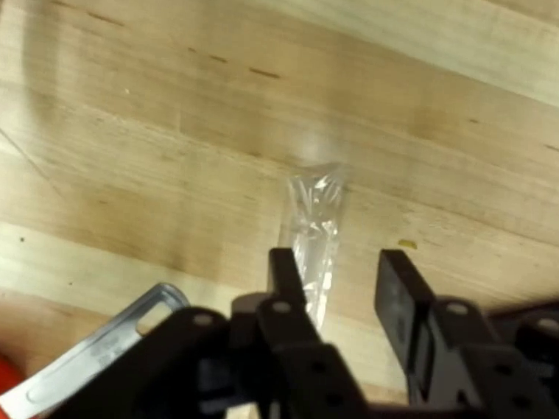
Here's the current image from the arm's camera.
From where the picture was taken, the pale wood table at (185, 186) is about twenty-one centimetres away.
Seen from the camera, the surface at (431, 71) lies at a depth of twenty-one centimetres.
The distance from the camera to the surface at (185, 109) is twenty centimetres.
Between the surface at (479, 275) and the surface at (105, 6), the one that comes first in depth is the surface at (105, 6).
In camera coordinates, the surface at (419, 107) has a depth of twenty-one centimetres.
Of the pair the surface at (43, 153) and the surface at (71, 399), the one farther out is the surface at (43, 153).
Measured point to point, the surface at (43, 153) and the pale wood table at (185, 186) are five centimetres apart.
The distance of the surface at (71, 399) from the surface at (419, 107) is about seventeen centimetres.
